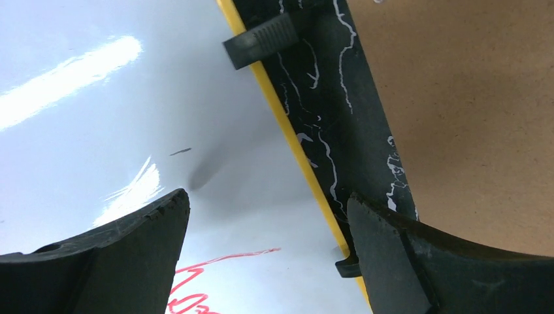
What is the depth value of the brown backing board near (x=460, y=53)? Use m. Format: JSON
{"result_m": 0.10}

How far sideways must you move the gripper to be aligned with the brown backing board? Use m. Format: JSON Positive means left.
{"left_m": -0.07}

